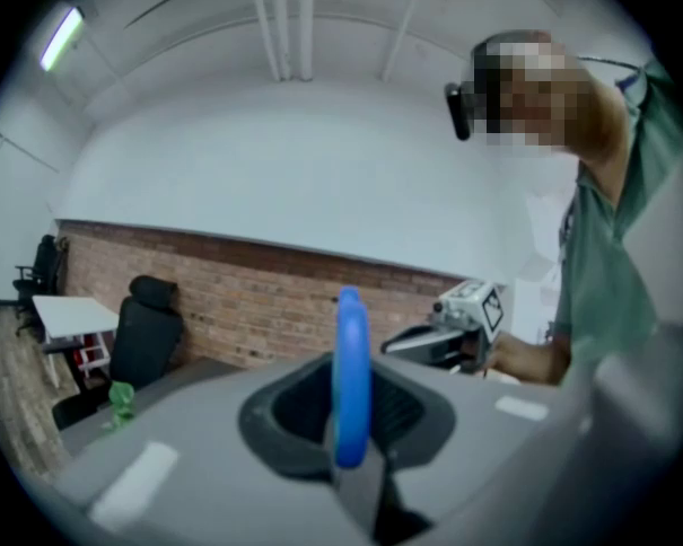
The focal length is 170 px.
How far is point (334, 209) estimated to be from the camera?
2.471ft

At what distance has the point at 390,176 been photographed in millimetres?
808

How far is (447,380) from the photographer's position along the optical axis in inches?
2.40

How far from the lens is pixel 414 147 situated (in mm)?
856

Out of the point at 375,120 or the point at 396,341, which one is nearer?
the point at 396,341

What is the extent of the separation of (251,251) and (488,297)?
92.8 centimetres

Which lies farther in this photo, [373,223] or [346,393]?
[373,223]

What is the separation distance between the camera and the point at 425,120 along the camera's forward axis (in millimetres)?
908

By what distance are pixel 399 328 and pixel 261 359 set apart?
0.737 meters

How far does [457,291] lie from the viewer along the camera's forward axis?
0.244m

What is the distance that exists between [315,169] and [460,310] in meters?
0.844

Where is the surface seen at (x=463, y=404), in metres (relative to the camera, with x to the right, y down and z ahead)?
(0.042, 0.046, 0.043)

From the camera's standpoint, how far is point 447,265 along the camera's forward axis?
31.69 inches

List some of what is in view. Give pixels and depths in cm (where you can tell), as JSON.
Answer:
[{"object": "black office chair", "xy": [142, 331]}, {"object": "blue handle", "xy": [352, 369], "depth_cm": 7.9}]

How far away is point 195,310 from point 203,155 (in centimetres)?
88.8

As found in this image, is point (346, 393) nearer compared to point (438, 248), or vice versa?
point (346, 393)

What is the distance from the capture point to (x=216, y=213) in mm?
684

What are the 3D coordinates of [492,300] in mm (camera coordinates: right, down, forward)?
(217, 41, 196)
